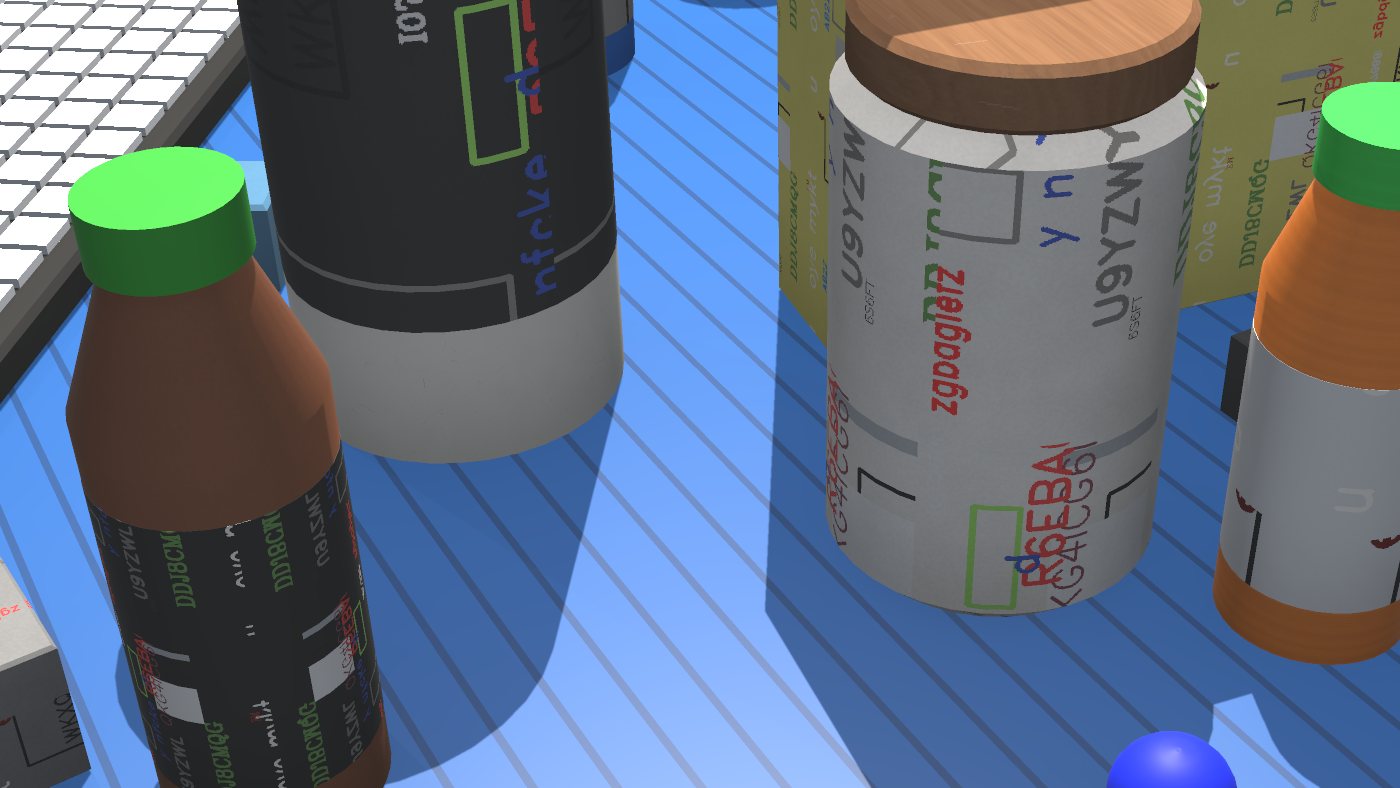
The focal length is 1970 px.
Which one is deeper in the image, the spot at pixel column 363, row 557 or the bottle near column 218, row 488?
The spot at pixel column 363, row 557 is farther.
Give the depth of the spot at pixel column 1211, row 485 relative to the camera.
Around 49.2 centimetres.
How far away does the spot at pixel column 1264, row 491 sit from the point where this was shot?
Maybe 42.2 centimetres.
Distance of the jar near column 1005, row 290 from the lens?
About 39.7 centimetres from the camera.
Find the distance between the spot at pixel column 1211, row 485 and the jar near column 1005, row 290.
Around 12.3 centimetres, point to point.
